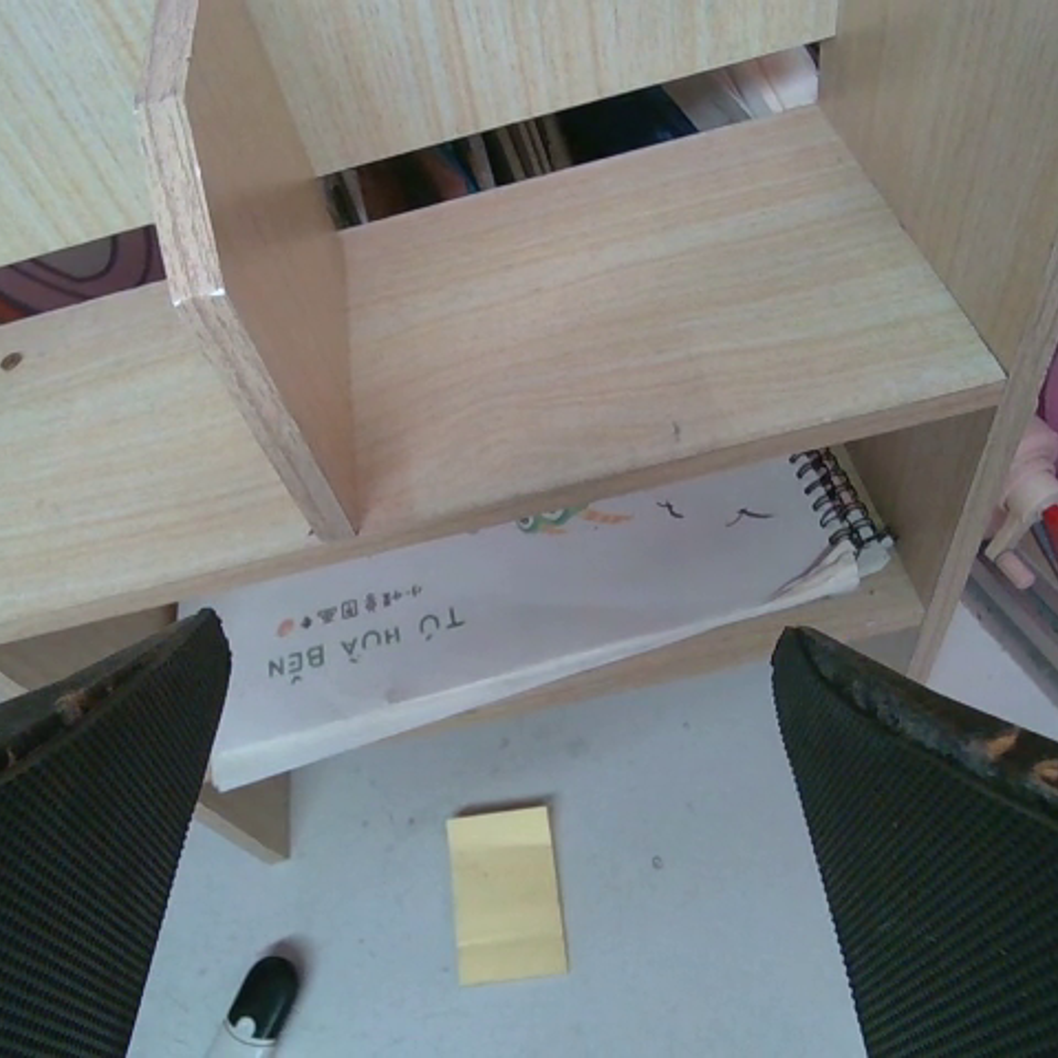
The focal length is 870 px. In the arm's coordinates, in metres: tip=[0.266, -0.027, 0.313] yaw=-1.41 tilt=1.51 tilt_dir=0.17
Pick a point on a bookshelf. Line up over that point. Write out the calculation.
Bookshelf: pixel (851, 270)
Going straight down, the gripper lands at: (649, 974)
Gap right in the picture: about 0.096 m
Gap up in the picture: about 0.149 m
Picture right, in the arm's axes = (cos(yaw), sin(yaw)) = (cos(-1.41), sin(-1.41)) = (0.160, -0.987)
Picture up, in the arm's axes = (-sin(yaw), cos(yaw)) = (0.987, 0.160)
Move = gap right * picture right + gap up * picture up = 0.096 * (0.160, -0.987) + 0.149 * (0.987, 0.160) = (0.162, -0.071) m
Goal = tip + move = (0.266, -0.027) + (0.162, -0.071) = (0.428, -0.098) m
Distance to move = sqrt(0.162^2 + (-0.071)^2) = 0.177 m
Lined up before moving (within 0.02 m)? 0.177 >= 0.02, so no
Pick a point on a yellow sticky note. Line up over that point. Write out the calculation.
Yellow sticky note: pixel (503, 854)
Going straight down, the gripper lands at: (649, 974)
Gap right in the picture: about -0.067 m
Gap up in the picture: about 0.056 m
Picture right, in the arm's axes = (cos(yaw), sin(yaw)) = (cos(-1.41), sin(-1.41)) = (0.160, -0.987)
Picture up, in the arm's axes = (-sin(yaw), cos(yaw)) = (0.987, 0.160)
Move = gap right * picture right + gap up * picture up = -0.067 * (0.160, -0.987) + 0.056 * (0.987, 0.160) = (0.045, 0.075) m
Goal = tip + move = (0.266, -0.027) + (0.045, 0.075) = (0.311, 0.048) m
Distance to move = sqrt(0.045^2 + 0.075^2) = 0.087 m
Lined up before moving (within 0.02 m)? 0.087 >= 0.02, so no
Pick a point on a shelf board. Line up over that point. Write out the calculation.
Shelf board: pixel (704, 303)
Going straight down, the gripper lands at: (649, 974)
Gap right in the picture: about 0.051 m
Gap up in the picture: about 0.144 m
Picture right, in the arm's axes = (cos(yaw), sin(yaw)) = (cos(-1.41), sin(-1.41)) = (0.160, -0.987)
Picture up, in the arm's axes = (-sin(yaw), cos(yaw)) = (0.987, 0.160)
Move = gap right * picture right + gap up * picture up = 0.051 * (0.160, -0.987) + 0.144 * (0.987, 0.160) = (0.150, -0.027) m
Goal = tip + move = (0.266, -0.027) + (0.150, -0.027) = (0.416, -0.054) m
Distance to move = sqrt(0.150^2 + (-0.027)^2) = 0.152 m
Lined up before moving (within 0.02 m)? 0.152 >= 0.02, so no
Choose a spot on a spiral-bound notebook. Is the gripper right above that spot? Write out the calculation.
Spiral-bound notebook: pixel (358, 651)
Going straight down, the gripper lands at: (649, 974)
Gap right in the picture: about -0.097 m
Gap up in the picture: about 0.099 m
Picture right, in the arm's axes = (cos(yaw), sin(yaw)) = (cos(-1.41), sin(-1.41)) = (0.160, -0.987)
Picture up, in the arm's axes = (-sin(yaw), cos(yaw)) = (0.987, 0.160)
Move = gap right * picture right + gap up * picture up = -0.097 * (0.160, -0.987) + 0.099 * (0.987, 0.160) = (0.082, 0.112) m
Goal = tip + move = (0.266, -0.027) + (0.082, 0.112) = (0.348, 0.085) m
Distance to move = sqrt(0.082^2 + 0.112^2) = 0.139 m
Lined up (within 0.02 m)? 0.139 >= 0.02, so no
